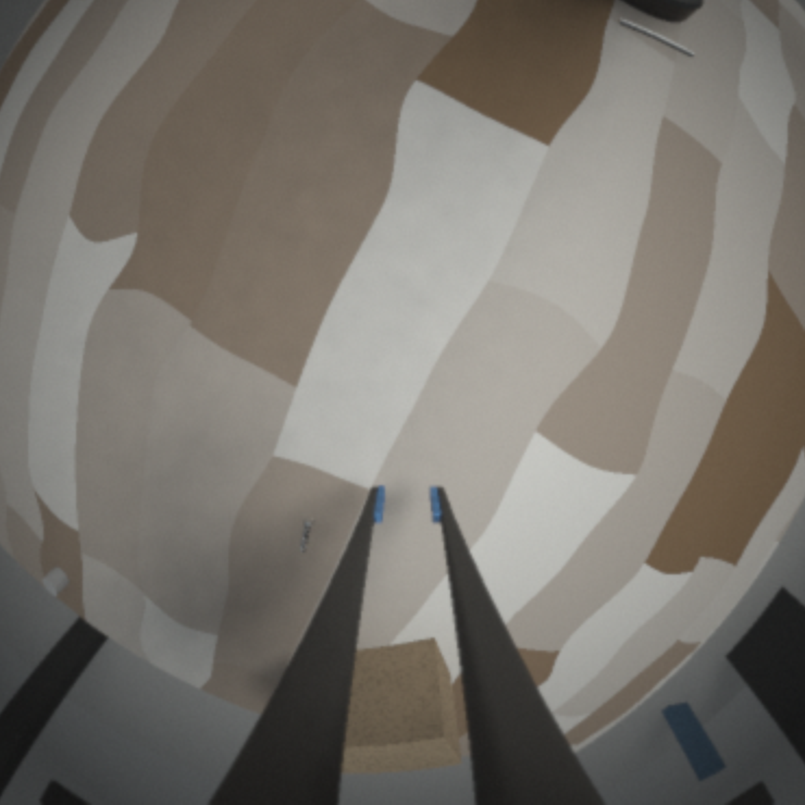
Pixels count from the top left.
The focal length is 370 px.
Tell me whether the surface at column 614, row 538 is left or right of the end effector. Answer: right
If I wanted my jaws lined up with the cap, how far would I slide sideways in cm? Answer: left 26cm
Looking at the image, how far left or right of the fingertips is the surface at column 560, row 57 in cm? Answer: right 7cm
